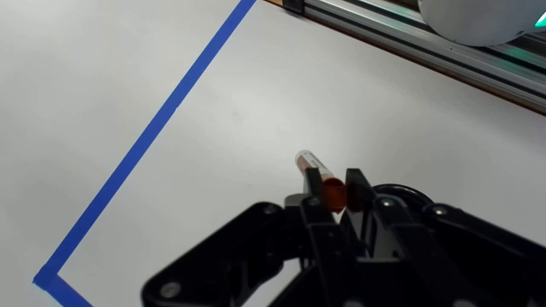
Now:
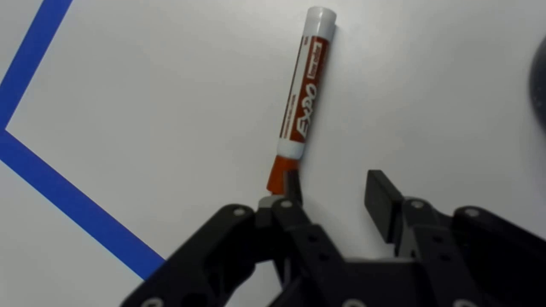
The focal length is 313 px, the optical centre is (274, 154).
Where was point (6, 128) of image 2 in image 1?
[59, 273]
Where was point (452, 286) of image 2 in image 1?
on the gripper
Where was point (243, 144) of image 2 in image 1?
hidden
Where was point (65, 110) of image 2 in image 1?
[99, 262]
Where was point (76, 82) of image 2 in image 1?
[109, 245]
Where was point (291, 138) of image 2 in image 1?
hidden
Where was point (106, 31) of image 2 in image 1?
[130, 216]
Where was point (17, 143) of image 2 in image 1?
[65, 283]
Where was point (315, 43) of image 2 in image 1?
hidden
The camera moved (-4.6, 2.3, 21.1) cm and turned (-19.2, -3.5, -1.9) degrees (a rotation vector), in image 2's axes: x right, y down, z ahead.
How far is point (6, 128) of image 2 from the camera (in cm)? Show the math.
Match in image 1: (59, 273)
Lens distortion: small
Without the rotation = (59, 273) rotated by (19.2, 3.5, 1.9) degrees = (96, 155)
Disparity in x = 96 - 6 = 90 px
Pixels from centre = 96 - 274 = -178 px
Depth = (focal length × move right - pixels from centre × move ahead) / disparity = (313 × (-4.6) - (-178) × 21.1) / 90 = (-1439.8 - (-3755.8)) / 90 = 2316 / 90 = 25.7 cm
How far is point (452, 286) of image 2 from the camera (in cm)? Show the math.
Match in image 1: it moves with the camera, so can't triangulate
Depth by eye ≈ 7.5 cm
